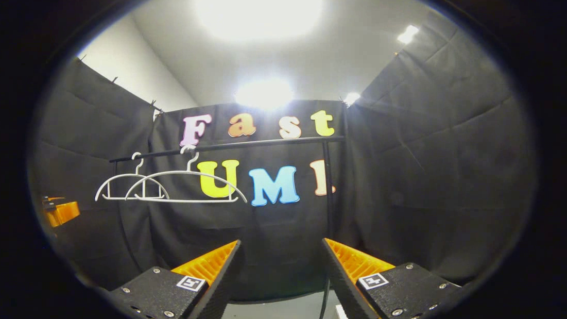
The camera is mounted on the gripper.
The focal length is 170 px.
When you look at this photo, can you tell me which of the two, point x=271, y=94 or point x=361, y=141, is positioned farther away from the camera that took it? point x=271, y=94
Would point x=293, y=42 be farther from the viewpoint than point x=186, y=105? no
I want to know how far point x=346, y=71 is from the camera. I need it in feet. 8.2
